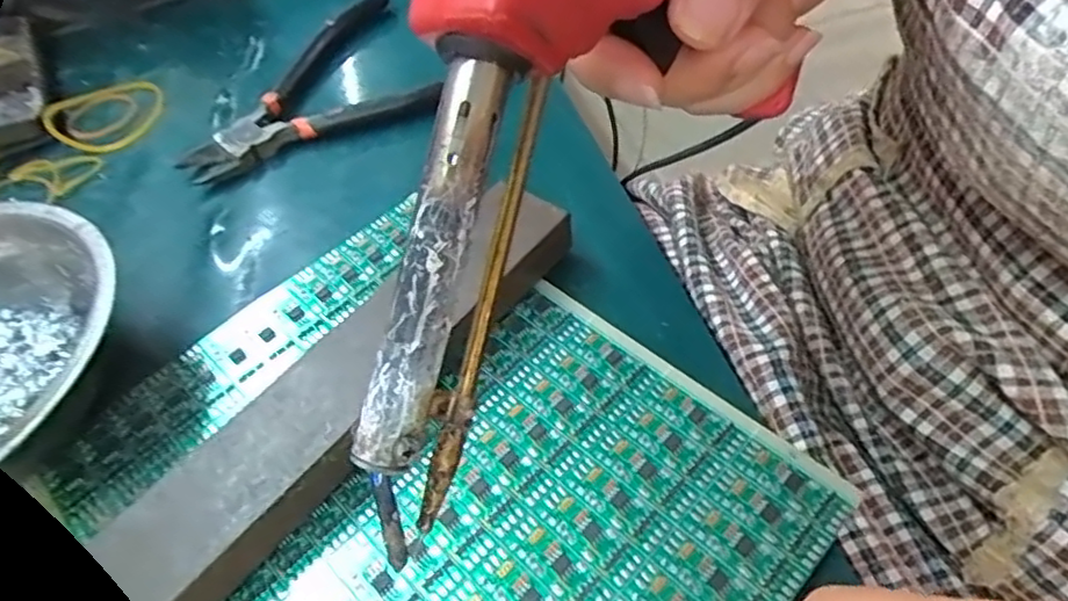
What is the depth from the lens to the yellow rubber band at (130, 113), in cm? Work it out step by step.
Edge pixels: (43, 128), (164, 95)
Actual span across the line of sight ≈ 6.1 cm
Span in the image = √((164 − 43)² + (128 − 95)²) = 125 px
Focal length ≈ 680 px
Depth = focal length × actual span ÷ span in the image = 680 × 6.1 ÷ 125 = 33.2 cm
